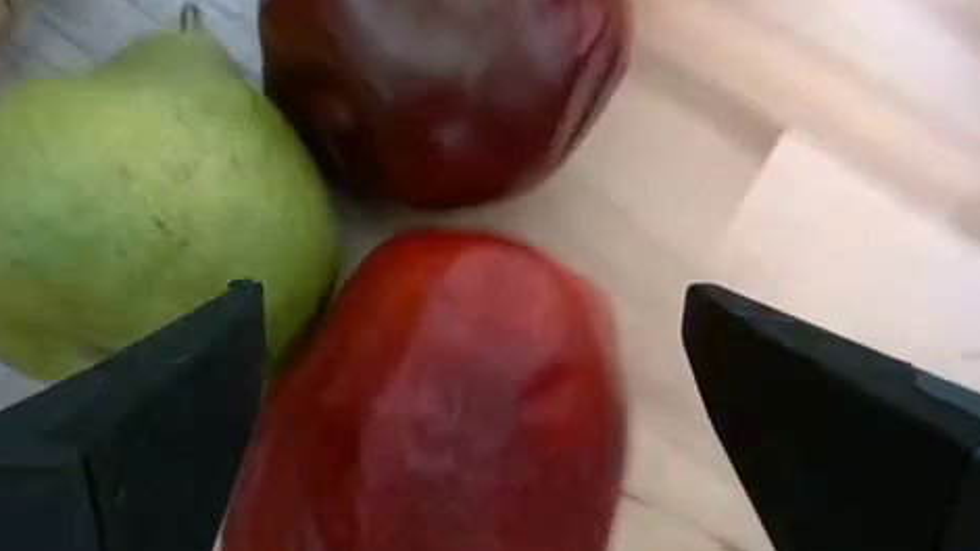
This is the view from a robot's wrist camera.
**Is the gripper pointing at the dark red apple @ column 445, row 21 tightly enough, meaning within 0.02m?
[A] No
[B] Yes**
A

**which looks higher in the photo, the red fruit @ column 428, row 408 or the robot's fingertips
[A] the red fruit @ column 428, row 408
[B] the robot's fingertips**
B

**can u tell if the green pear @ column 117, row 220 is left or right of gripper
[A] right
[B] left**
B

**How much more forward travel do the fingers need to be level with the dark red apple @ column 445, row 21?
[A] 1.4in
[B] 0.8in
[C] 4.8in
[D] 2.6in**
A

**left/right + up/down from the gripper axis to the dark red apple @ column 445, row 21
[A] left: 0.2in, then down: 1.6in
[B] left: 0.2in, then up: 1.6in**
B

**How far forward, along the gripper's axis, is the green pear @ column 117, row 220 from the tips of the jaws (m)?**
0.014m

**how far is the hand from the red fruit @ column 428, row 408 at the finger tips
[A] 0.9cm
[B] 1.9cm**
B

